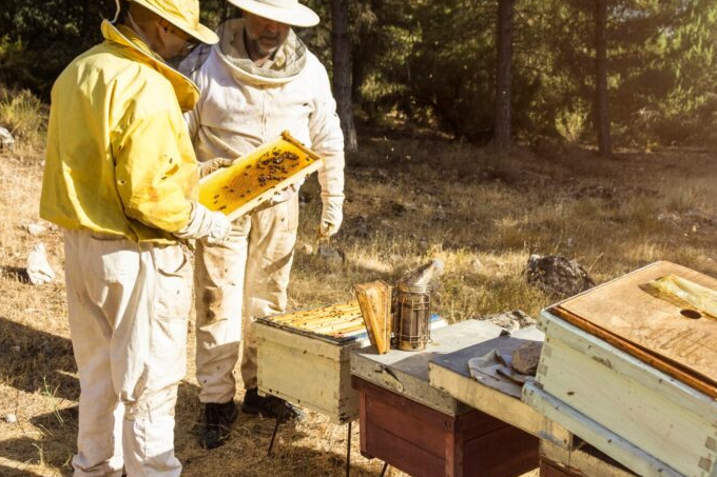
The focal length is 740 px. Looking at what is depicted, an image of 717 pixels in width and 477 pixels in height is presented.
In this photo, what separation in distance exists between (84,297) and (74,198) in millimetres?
503

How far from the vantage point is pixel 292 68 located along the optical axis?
4.19 meters

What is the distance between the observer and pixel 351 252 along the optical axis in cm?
830

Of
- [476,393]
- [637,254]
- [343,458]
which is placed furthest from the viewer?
[637,254]

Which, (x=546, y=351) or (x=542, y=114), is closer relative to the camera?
(x=546, y=351)

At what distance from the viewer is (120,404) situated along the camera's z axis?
366 centimetres

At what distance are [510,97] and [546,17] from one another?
2.43 metres

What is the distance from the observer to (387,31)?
17.1m

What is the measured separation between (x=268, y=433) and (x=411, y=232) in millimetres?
5558

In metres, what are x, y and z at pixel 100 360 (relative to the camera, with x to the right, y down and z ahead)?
(-1.16, 0.55, 3.40)

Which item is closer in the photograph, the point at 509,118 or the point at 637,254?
the point at 637,254

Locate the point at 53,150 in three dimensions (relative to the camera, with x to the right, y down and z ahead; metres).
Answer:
(-1.26, -0.37, 3.11)

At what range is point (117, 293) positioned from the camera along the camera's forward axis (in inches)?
124

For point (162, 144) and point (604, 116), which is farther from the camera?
point (604, 116)

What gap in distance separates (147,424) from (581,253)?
21.1ft

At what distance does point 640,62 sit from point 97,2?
12760 millimetres

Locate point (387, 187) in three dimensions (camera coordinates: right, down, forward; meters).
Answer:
(0.49, -0.85, 12.48)

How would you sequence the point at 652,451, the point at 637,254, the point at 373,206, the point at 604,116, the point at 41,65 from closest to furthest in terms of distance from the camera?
the point at 652,451
the point at 637,254
the point at 373,206
the point at 41,65
the point at 604,116

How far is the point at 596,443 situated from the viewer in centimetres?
238

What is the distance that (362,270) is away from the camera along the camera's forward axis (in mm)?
7606

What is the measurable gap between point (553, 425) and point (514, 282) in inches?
174

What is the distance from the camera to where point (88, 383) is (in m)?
3.46

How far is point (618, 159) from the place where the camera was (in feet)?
61.1
